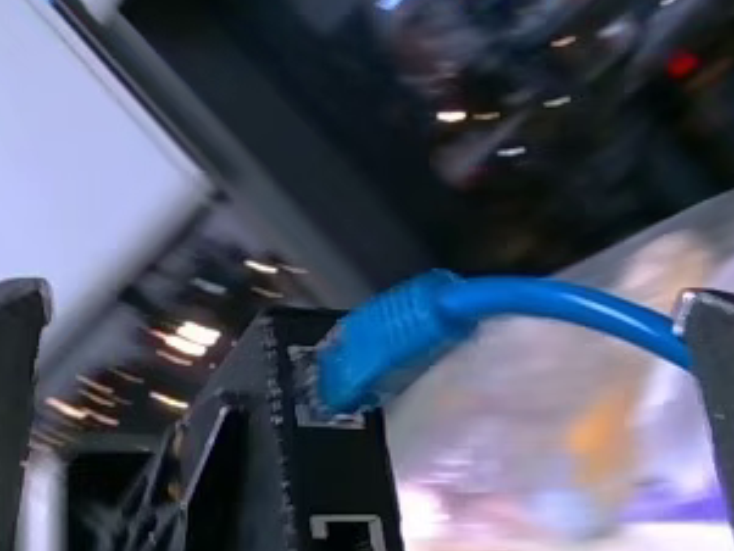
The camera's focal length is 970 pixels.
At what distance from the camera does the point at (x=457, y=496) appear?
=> Approximately 56.6 cm.
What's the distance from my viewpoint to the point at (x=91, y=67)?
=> Close to 99.9 cm.
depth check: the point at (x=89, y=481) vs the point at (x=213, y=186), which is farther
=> The point at (x=213, y=186) is further.
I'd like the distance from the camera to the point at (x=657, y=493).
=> 38.8 cm.
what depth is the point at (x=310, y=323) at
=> Around 14.6 cm.
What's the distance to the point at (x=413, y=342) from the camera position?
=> Roughly 12.6 cm.
